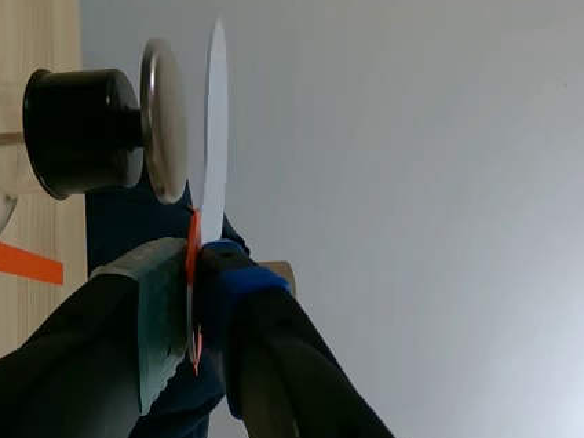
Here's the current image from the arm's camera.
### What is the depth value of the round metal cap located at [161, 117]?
roughly 14.7 cm

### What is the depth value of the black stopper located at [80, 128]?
roughly 14.7 cm

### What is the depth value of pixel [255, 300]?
roughly 9.7 cm

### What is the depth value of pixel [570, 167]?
roughly 109.7 cm

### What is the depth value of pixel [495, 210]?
roughly 113.1 cm

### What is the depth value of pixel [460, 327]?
roughly 129.1 cm

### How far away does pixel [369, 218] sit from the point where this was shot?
roughly 111.9 cm

